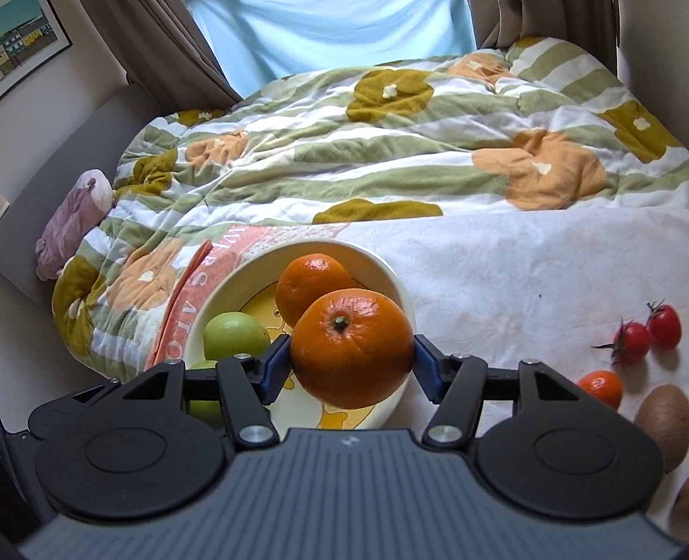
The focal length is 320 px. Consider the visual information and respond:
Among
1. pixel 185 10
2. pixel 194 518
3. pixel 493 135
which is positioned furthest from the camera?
pixel 185 10

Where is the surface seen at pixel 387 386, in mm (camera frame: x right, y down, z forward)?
(15, 47, 117)

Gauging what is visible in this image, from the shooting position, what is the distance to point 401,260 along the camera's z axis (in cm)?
28.8

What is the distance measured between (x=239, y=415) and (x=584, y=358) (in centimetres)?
23.3

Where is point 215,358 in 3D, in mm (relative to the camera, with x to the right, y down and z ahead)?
(-102, 71, 224)

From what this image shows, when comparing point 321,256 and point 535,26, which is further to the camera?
point 535,26

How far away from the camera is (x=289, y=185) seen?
0.75 m

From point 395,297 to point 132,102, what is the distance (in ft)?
5.16

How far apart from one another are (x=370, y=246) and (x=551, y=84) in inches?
33.99

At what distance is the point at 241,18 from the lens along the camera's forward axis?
1.07 m

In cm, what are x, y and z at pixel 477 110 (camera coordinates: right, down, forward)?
(29.4, -35.2, 63.1)

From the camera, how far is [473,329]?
22.8 cm

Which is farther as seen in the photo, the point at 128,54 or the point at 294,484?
the point at 128,54

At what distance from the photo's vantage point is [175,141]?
105.8 cm

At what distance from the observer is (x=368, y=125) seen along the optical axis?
78.4 cm

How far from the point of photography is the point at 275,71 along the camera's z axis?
129.8cm

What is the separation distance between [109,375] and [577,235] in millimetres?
1015

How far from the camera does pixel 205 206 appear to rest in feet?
2.75

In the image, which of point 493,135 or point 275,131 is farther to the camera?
point 275,131

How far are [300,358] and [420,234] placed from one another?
0.693ft

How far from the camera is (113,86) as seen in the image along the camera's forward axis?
1.07 meters

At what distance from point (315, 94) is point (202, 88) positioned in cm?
68.2

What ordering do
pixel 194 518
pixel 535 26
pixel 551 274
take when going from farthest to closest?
1. pixel 535 26
2. pixel 551 274
3. pixel 194 518
